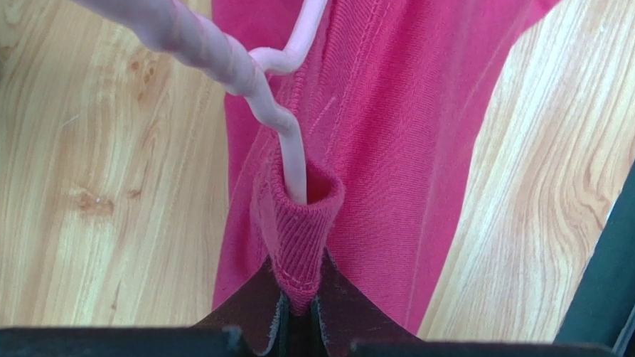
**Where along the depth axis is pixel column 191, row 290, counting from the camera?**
28.4 centimeters.

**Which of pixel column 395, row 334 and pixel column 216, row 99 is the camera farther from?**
Pixel column 216, row 99 is further.

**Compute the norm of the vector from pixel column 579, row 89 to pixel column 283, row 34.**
Roughly 15.7 centimeters in a straight line.

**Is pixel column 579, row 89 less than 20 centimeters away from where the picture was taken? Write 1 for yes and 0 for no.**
0

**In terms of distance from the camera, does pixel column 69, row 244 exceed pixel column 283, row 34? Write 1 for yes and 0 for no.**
1

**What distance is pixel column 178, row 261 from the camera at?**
I'd estimate 28.4 centimeters.

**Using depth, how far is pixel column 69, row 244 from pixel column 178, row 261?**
Straight line: 7.7 centimeters.

